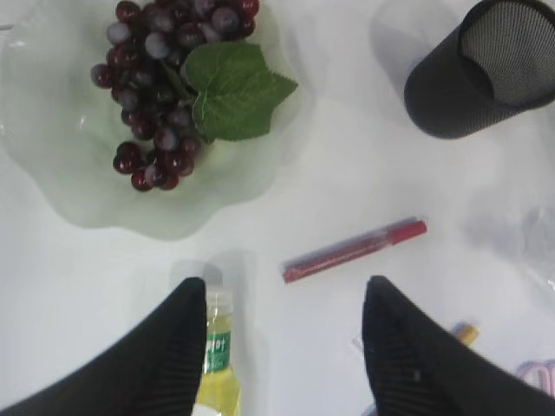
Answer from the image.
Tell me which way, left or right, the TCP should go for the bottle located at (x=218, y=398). left
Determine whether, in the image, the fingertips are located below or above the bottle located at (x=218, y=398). above
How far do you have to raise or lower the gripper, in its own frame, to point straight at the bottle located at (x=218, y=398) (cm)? 17.2 down
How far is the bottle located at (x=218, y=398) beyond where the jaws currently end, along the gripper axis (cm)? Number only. 13.1
